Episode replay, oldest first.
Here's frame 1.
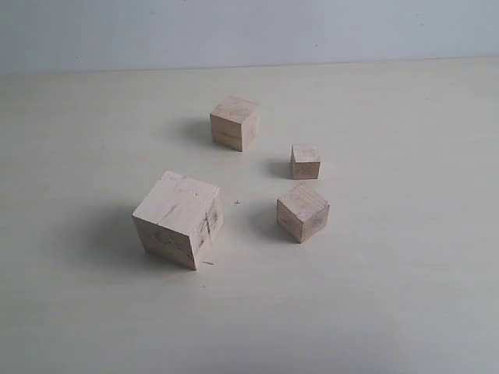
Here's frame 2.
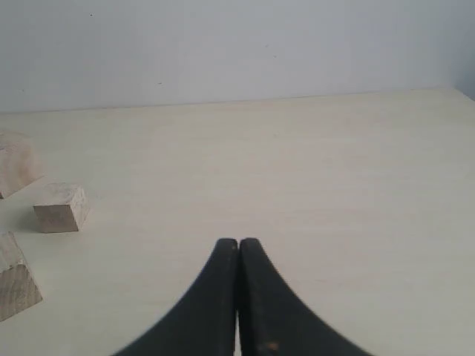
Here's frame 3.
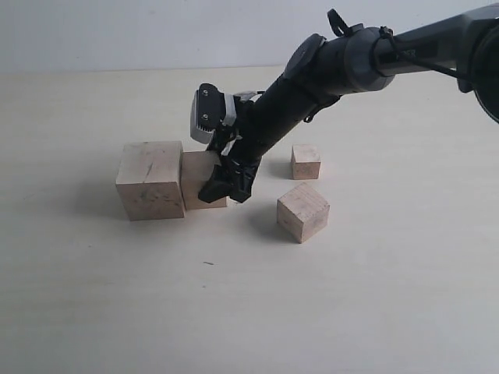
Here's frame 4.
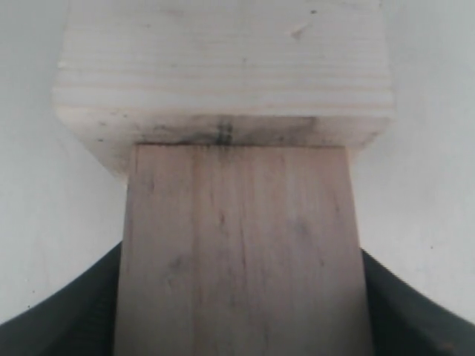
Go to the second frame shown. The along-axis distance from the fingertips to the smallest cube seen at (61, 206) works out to 0.246 m.
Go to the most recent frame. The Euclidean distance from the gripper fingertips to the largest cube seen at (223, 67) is 0.065 m.
